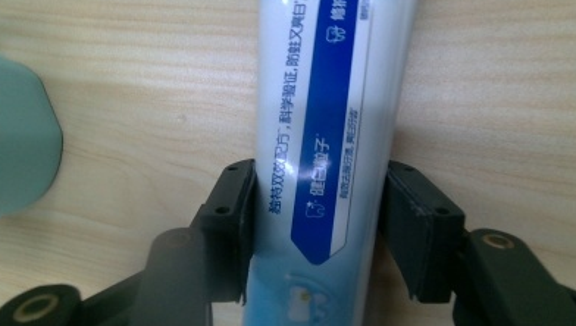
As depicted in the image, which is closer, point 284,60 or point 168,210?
point 284,60

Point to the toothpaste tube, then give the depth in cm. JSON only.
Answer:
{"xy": [331, 113], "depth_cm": 7.4}

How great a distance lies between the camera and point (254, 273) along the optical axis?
0.08 metres

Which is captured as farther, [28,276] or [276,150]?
[28,276]

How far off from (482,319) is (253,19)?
113mm

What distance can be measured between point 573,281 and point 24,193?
20.5 cm

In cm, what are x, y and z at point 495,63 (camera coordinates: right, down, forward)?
(6.5, -3.1, 10.0)

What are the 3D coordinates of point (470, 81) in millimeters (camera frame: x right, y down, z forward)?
(59, -26, 102)

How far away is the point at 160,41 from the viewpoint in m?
0.13

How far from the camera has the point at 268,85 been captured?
0.258 feet

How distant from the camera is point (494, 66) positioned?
3.94 inches

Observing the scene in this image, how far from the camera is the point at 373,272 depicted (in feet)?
0.38

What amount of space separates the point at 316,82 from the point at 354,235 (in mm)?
39

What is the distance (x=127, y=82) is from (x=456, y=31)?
126 mm

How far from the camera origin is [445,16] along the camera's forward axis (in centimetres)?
10.2

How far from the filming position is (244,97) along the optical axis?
12.1cm

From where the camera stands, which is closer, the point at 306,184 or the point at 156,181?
the point at 306,184

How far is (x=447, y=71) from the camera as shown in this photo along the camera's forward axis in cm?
10.4
